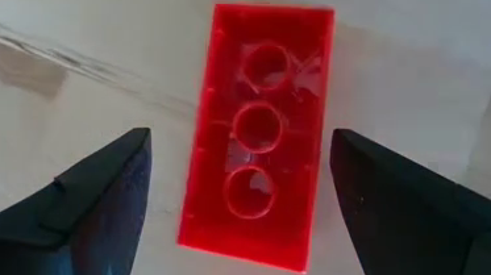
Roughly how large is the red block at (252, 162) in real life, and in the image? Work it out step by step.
Actual span ≈ 6.2 cm
Edge pixels: (242, 257), (271, 7)
Span in the image = √((271 - 242)² + (257 - 7)²) = 252 px
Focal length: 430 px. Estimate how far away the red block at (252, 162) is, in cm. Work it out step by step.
Distance = focal length × actual span / span in the image = 430 × 6.2 / 252 = 10.6 cm
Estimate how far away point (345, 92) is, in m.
0.122
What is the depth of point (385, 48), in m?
0.121
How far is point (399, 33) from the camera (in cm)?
12.1
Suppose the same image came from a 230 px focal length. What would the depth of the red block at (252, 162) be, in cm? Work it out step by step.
Distance = focal length × actual span / span in the image = 230 × 6.2 / 252 = 5.7 cm
